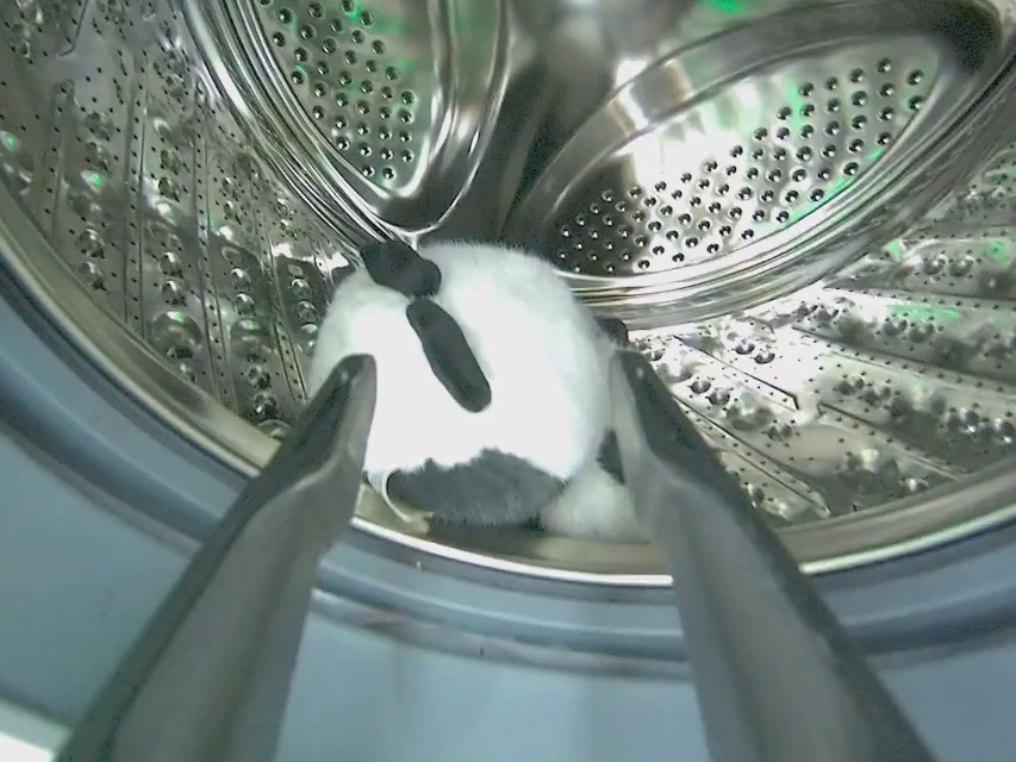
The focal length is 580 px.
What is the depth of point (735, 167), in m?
0.425
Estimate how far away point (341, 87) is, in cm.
41.6
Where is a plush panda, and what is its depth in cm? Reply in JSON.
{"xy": [488, 451], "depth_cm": 22.5}
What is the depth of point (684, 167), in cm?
42.7
